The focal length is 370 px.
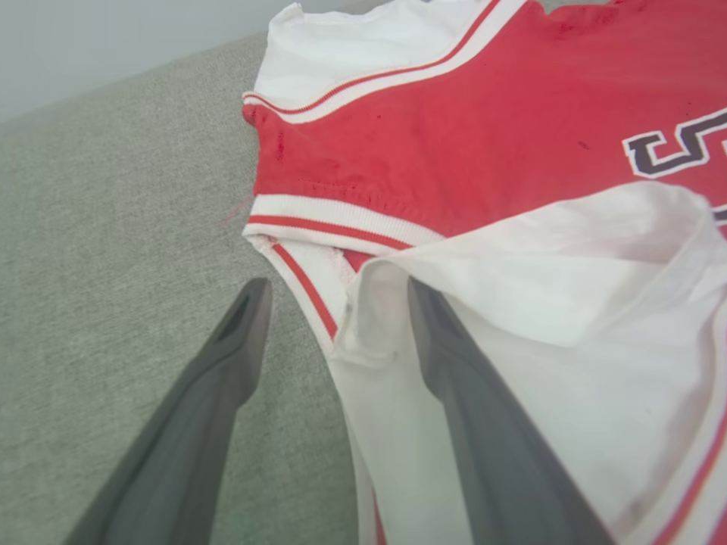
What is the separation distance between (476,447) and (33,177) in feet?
0.826

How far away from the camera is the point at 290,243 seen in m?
0.146

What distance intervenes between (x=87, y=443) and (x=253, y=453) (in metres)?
0.057

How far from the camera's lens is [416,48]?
20.2 centimetres

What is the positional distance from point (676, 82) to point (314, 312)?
8.25 inches

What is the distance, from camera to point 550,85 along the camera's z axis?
179 millimetres

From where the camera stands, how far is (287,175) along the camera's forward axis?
14.7cm

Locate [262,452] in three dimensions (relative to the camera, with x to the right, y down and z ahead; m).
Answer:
(-0.031, 0.055, 0.114)

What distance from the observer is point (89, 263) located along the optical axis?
155 mm

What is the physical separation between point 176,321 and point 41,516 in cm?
7.1

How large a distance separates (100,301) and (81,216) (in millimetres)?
54

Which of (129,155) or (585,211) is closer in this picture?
(585,211)

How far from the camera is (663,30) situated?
19.7 cm

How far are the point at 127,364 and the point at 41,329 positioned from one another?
45 mm

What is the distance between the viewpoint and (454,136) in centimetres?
16.4

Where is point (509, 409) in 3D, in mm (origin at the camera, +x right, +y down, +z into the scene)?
(26, 24, 67)

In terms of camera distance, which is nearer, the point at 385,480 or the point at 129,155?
the point at 385,480

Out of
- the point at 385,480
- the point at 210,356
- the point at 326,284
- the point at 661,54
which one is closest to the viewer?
the point at 210,356

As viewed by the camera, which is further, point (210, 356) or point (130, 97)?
point (130, 97)

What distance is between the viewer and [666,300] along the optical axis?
11.0cm

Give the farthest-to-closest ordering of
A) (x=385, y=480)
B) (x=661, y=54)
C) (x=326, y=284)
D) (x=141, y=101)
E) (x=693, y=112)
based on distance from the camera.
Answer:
(x=141, y=101)
(x=661, y=54)
(x=693, y=112)
(x=326, y=284)
(x=385, y=480)

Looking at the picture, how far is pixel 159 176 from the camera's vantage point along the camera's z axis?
0.583ft

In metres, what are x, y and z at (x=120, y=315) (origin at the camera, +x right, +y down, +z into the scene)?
(-0.094, 0.017, 0.140)
